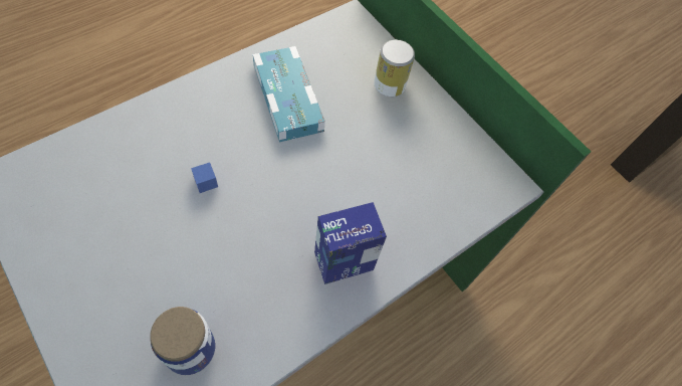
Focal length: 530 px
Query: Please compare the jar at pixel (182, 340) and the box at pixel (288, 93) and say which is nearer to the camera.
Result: the jar
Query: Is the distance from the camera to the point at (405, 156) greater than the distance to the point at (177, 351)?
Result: yep
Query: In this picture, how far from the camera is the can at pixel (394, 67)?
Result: around 1102 millimeters
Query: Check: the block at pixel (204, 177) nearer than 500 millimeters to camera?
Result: nope
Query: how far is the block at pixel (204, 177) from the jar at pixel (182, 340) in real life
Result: around 332 millimeters
